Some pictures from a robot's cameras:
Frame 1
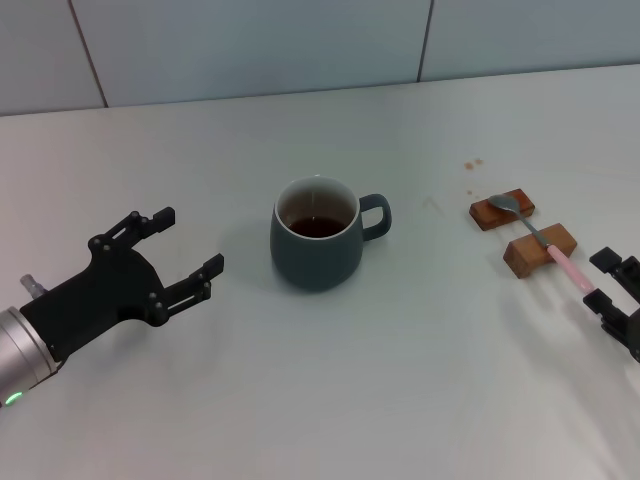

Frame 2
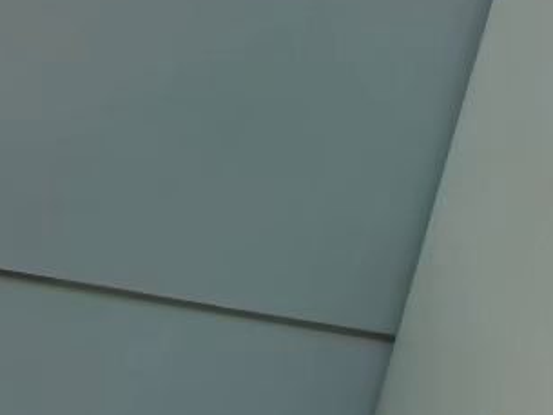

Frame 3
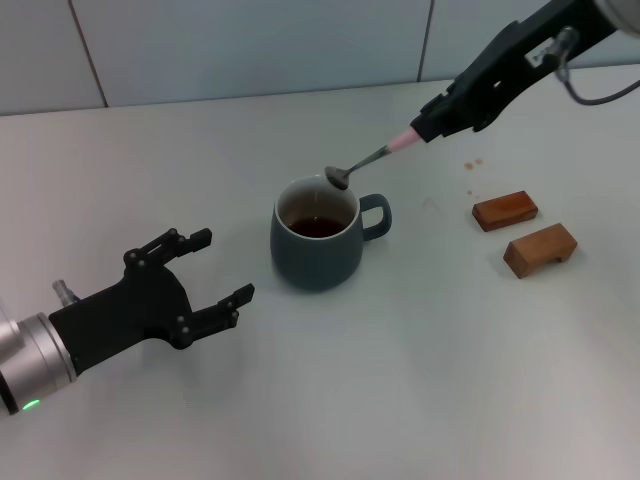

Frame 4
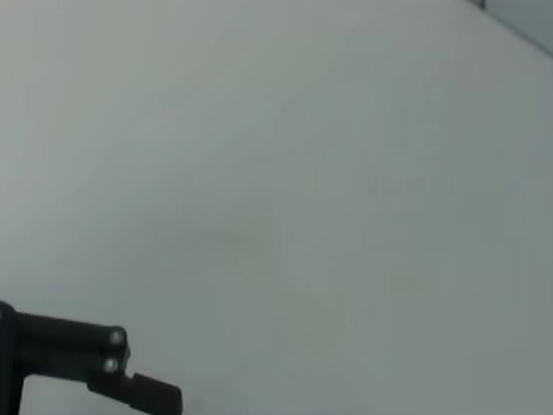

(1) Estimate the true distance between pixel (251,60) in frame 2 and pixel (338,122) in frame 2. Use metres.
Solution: 0.049 meters
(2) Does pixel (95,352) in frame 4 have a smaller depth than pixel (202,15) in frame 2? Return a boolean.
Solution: true
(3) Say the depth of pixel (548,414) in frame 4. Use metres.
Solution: 0.462 meters
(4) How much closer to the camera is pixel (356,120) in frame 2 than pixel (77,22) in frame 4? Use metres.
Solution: 0.137 meters
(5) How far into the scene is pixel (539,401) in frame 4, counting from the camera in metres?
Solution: 0.466 meters
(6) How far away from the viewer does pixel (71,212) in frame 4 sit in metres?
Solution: 0.551 meters
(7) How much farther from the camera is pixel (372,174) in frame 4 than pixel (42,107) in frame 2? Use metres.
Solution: 0.081 meters
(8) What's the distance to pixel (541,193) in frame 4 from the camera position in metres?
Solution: 0.536 meters
